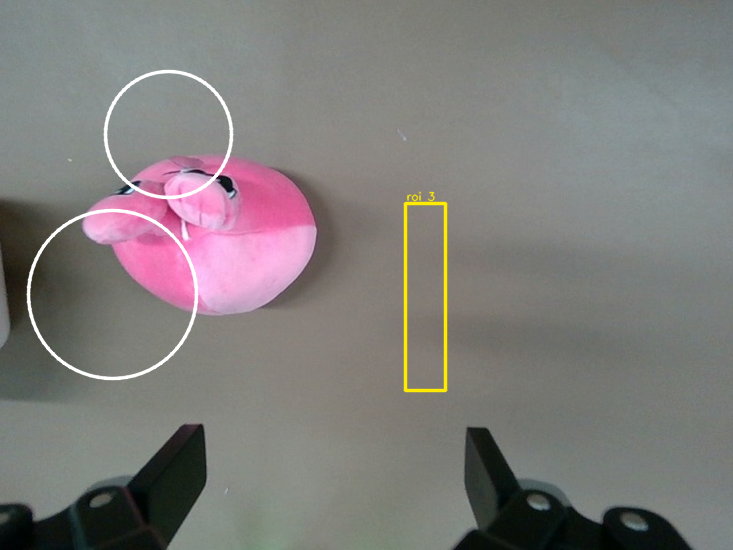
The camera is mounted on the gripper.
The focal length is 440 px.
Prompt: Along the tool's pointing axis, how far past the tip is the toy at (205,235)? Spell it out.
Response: twenty centimetres

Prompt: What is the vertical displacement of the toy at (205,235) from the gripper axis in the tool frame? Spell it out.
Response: seven centimetres up

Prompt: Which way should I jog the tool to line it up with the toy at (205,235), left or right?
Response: left

